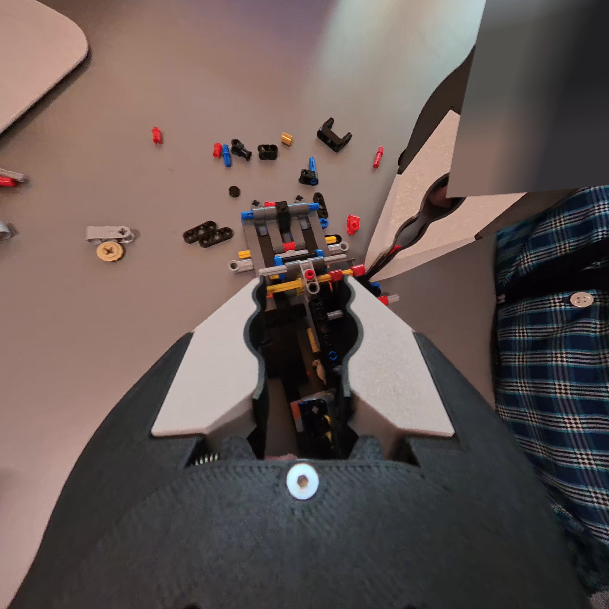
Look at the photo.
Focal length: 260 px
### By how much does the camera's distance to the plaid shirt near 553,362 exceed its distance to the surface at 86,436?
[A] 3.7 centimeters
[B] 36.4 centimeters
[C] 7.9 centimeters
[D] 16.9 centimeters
A

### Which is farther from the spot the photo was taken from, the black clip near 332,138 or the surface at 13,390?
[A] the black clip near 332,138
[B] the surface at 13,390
A

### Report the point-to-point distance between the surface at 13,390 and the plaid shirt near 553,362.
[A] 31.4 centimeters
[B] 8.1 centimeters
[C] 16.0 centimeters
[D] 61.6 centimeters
A

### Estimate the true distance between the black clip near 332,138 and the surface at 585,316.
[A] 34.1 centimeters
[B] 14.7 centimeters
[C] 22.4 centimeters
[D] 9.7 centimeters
C

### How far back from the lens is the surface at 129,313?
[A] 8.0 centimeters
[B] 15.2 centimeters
B

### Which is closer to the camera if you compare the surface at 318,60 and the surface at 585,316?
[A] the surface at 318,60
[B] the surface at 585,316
B

